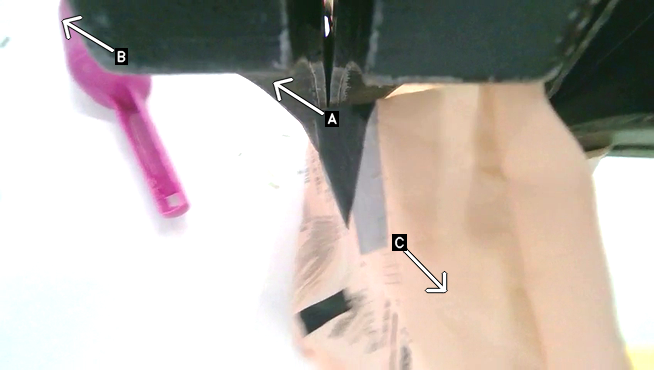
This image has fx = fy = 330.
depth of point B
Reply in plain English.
I'd say 29.6 cm.
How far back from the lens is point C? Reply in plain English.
I'd estimate 10.3 cm.
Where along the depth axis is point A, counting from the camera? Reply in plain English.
The depth is 7.6 cm.
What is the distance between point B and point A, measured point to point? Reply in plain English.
approx 33.7 cm
